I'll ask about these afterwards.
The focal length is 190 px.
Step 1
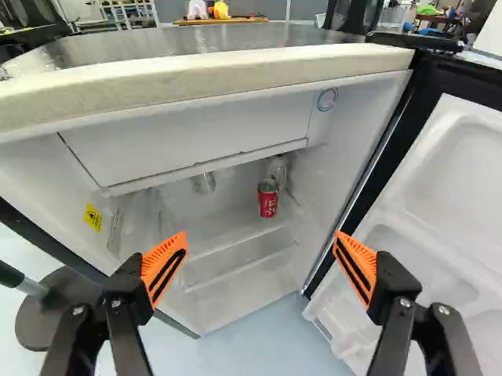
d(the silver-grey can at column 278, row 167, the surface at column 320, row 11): 307 cm
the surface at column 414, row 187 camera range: 24 cm
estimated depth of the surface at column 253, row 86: 16 cm
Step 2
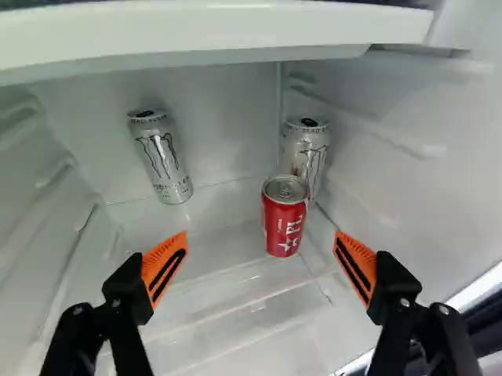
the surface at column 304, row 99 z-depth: 30 cm
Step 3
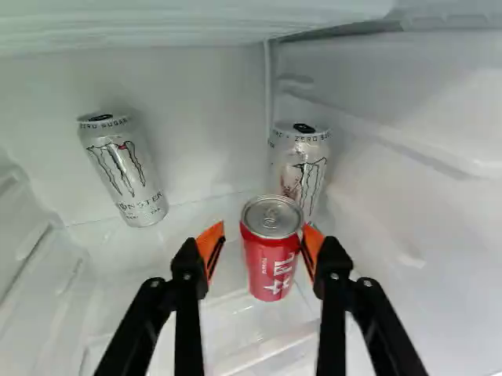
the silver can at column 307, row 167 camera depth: 18 cm
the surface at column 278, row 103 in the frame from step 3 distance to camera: 30 cm
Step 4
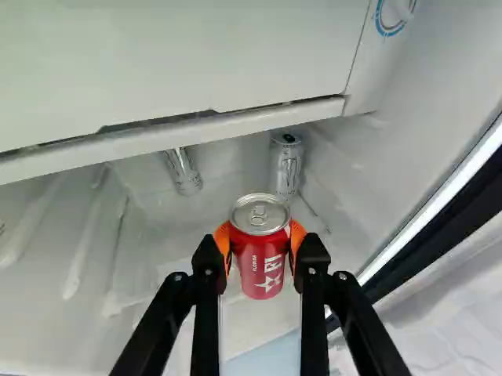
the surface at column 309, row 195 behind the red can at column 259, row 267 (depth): 23 cm
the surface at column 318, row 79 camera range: 16 cm
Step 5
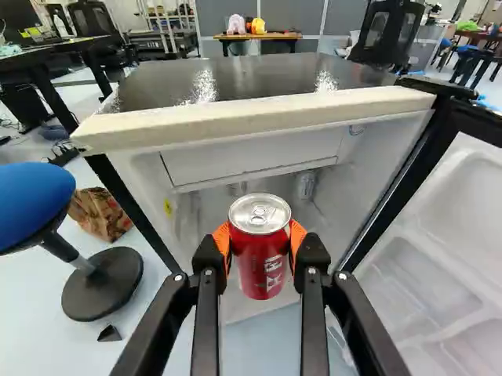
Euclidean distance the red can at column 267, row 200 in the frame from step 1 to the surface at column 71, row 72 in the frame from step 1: 40 cm
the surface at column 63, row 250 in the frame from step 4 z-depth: 23 cm
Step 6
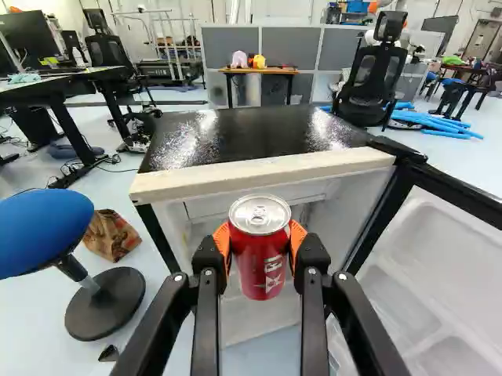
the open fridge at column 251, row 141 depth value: 37 cm
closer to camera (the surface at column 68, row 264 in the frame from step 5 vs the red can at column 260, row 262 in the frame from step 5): The red can at column 260, row 262 in the frame from step 5
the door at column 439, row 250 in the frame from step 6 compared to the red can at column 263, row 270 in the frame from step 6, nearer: The red can
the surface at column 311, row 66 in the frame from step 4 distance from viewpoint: 15 cm
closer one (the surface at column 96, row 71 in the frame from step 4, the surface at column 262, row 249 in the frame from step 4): The surface at column 96, row 71 in the frame from step 4
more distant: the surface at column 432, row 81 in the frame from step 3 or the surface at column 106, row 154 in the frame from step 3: The surface at column 106, row 154 in the frame from step 3
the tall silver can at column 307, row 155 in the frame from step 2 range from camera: 23 cm
